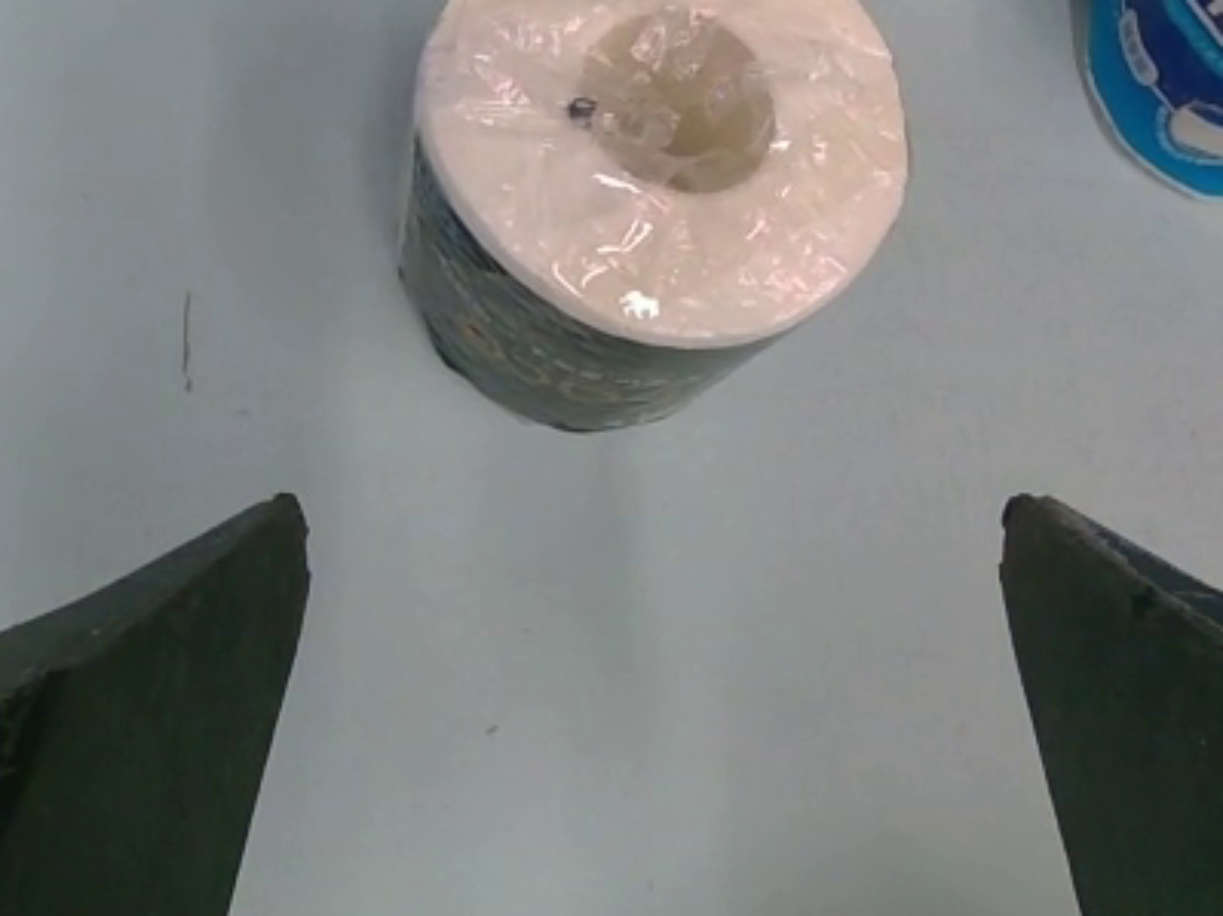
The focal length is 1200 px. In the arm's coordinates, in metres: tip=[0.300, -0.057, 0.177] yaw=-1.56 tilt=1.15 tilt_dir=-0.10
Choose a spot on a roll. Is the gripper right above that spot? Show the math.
Roll: at (663, 160)
Spot straight below the gripper: (497, 608)
Error right in the picture: about 0.018 m
Error up in the picture: about 0.079 m
Picture right, in the arm's axes = (cos(yaw), sin(yaw)) = (cos(-1.56), sin(-1.56)) = (0.011, -1.000)
Picture up, in the arm's axes = (-sin(yaw), cos(yaw)) = (1.000, 0.011)
Move = error right * picture right + error up * picture up = 0.018 * (0.011, -1.000) + 0.079 * (1.000, 0.011) = (0.079, -0.017) m
Target = tip + move = (0.300, -0.057) + (0.079, -0.017) = (0.379, -0.074) m
Length of the move = sqrt(0.079^2 + (-0.017)^2) = 0.081 m
Lined up (within 0.02 m)? 0.081 >= 0.02, so no
